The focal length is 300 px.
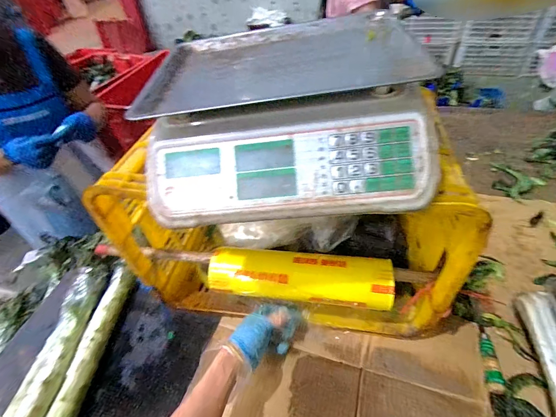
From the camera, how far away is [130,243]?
504 mm

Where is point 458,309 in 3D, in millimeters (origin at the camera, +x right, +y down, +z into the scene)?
(347, 194, 581)

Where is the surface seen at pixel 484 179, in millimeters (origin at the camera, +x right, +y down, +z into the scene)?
(562, -78, 820)

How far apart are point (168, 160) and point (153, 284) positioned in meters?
0.344

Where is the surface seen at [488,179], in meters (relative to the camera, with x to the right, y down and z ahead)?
(0.569, -0.079, 0.818)

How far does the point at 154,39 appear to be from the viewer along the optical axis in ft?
7.893

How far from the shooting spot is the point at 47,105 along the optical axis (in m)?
0.691

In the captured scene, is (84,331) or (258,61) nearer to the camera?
(258,61)

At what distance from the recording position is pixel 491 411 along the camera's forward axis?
1.573ft

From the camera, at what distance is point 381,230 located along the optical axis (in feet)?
2.092

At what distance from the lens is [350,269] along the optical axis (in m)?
0.502

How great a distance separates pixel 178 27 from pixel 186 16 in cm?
11.1

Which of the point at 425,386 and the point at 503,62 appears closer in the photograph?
the point at 425,386

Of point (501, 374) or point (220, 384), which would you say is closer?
point (220, 384)

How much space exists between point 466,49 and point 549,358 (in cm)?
242.0

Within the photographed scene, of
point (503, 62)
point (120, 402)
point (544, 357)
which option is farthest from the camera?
point (503, 62)

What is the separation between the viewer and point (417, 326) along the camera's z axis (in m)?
0.559

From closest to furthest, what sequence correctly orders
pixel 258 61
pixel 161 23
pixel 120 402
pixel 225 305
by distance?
pixel 258 61, pixel 120 402, pixel 225 305, pixel 161 23

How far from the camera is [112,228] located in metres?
0.458

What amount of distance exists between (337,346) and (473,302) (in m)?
0.287

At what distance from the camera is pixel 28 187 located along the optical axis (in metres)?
0.850

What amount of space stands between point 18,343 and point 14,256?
1.505 metres

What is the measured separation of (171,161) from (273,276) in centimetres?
27.6
